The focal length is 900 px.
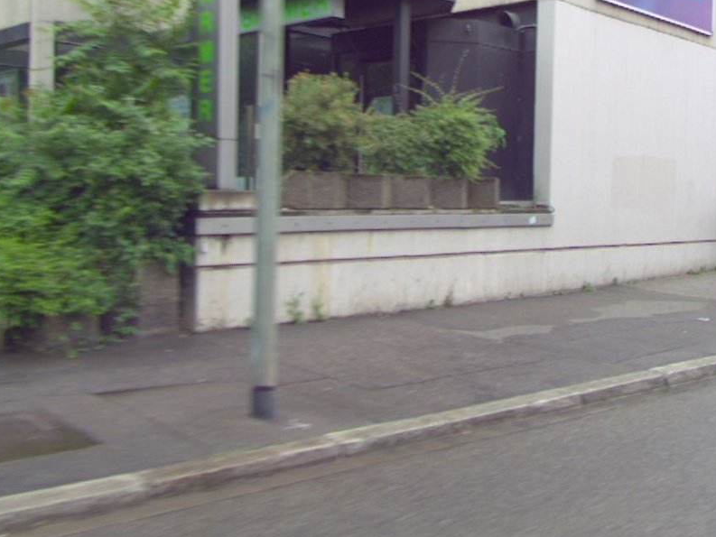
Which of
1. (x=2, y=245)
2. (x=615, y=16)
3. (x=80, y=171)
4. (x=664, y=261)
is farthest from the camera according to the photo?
(x=664, y=261)

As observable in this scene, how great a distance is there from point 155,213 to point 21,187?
1.85 m

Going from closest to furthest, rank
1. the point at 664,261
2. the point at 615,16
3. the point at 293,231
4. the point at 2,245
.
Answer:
the point at 2,245
the point at 293,231
the point at 615,16
the point at 664,261

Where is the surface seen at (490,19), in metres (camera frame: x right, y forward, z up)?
(1.88, 12.50, 3.40)

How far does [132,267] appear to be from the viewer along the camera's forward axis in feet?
26.6

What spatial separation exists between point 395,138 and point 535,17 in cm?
375

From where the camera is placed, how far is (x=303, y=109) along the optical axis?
959 cm

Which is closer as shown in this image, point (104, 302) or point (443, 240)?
point (104, 302)

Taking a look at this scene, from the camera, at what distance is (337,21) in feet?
45.3

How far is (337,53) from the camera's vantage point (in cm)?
1372

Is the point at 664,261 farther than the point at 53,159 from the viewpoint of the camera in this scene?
Yes

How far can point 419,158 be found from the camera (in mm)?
10931

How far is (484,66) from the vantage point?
1252 centimetres

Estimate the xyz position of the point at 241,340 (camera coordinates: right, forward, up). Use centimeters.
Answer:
(-108, 840, -64)

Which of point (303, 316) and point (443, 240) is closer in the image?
point (303, 316)

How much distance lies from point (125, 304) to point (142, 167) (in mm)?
1210

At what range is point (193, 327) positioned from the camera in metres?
8.65

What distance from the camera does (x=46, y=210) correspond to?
8.13m

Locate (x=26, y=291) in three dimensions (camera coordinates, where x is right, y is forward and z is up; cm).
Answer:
(-271, 741, -18)

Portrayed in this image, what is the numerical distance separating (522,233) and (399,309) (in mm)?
2570

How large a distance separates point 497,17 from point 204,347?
25.7 feet

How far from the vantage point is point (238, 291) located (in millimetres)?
9026

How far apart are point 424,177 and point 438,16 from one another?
2.80m
